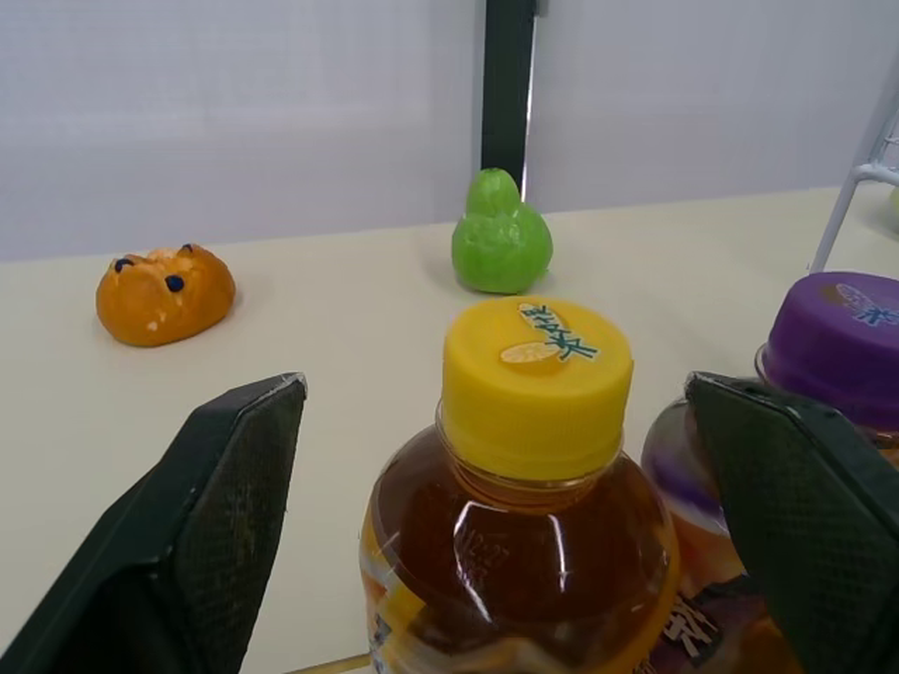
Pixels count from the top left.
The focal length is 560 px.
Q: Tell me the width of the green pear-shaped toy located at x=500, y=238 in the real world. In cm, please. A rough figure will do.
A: 7
